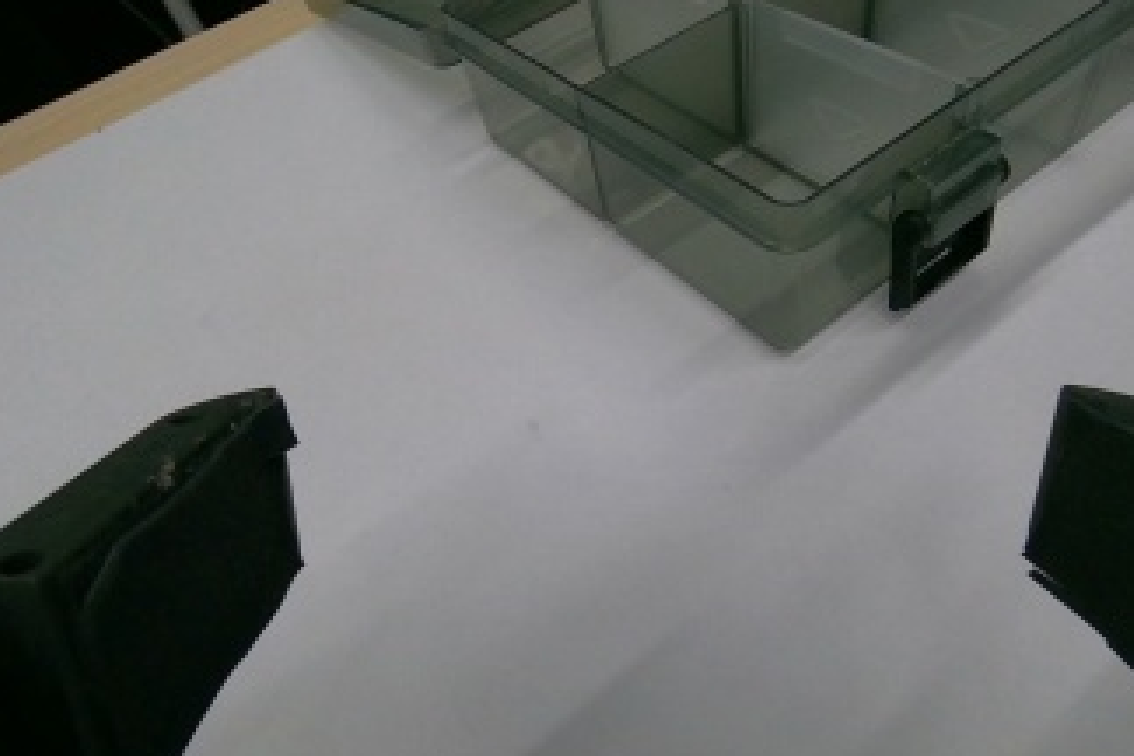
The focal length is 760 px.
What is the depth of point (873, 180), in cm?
13.7
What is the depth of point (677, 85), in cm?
18.2
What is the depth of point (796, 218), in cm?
13.2
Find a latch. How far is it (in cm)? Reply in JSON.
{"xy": [946, 194], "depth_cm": 14.4}
